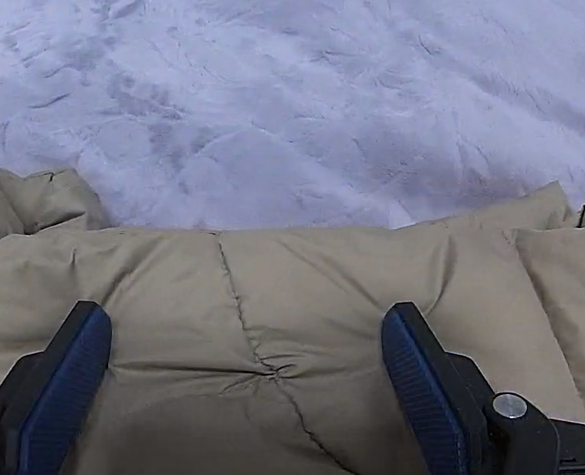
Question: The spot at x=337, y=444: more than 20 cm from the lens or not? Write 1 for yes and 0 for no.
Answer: 0

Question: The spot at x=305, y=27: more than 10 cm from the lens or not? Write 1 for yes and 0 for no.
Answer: 1

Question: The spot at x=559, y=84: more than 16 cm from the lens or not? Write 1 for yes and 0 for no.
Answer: 1

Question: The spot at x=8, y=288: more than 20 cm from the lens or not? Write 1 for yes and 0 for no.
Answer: 0

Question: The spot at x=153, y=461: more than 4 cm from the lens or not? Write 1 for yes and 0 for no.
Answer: 1

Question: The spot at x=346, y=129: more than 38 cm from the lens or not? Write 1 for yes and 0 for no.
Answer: 0

